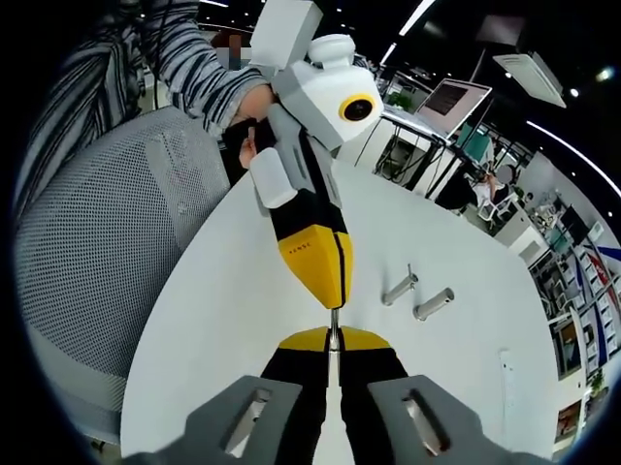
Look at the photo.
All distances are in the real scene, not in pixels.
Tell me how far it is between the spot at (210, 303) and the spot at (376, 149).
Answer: Roughly 203.9 centimeters
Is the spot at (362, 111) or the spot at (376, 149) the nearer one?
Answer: The spot at (362, 111)
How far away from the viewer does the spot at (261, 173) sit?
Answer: Roughly 10.4 centimeters
